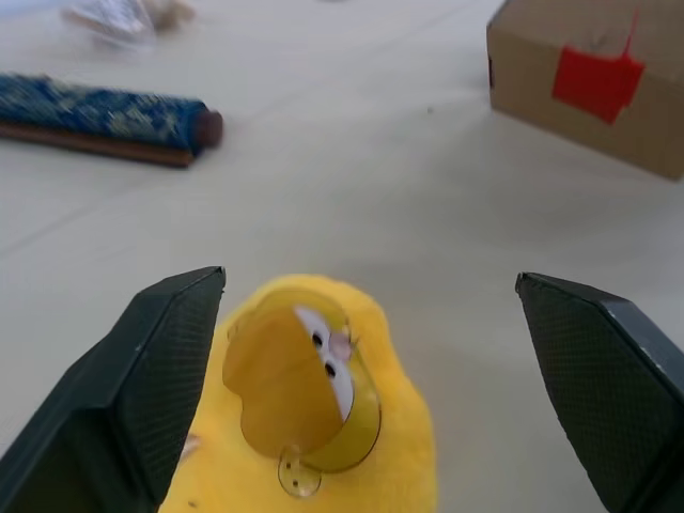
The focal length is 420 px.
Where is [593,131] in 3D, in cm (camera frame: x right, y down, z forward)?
(16.3, -8.2, 26.9)

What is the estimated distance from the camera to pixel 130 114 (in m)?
0.28

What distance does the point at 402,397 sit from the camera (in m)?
0.13

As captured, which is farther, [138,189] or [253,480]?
[138,189]

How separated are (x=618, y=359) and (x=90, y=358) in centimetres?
8.1

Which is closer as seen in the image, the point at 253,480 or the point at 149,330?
the point at 149,330

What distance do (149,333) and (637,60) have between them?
0.940 feet

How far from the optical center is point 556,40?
257 millimetres

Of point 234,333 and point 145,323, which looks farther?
point 234,333

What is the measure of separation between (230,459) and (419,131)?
24.4cm

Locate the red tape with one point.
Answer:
[597, 81]

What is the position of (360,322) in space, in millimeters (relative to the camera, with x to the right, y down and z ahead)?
(6, 21, 137)

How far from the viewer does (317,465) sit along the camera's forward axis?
0.391 ft

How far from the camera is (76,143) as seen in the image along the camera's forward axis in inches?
11.28

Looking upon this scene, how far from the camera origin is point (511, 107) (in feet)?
1.00

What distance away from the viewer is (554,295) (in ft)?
0.28

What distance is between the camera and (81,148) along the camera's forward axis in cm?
28.4
